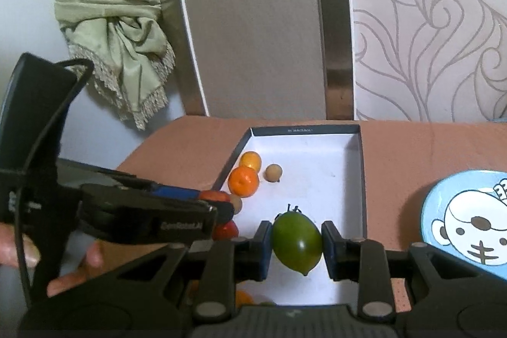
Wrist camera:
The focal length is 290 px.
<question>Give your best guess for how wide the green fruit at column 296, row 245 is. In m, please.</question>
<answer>0.03 m.</answer>
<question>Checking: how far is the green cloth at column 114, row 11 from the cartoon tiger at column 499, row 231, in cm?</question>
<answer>70 cm.</answer>
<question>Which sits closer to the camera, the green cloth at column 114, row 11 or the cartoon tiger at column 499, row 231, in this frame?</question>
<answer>The cartoon tiger.</answer>
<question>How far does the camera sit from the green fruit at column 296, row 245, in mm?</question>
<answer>132 mm.</answer>
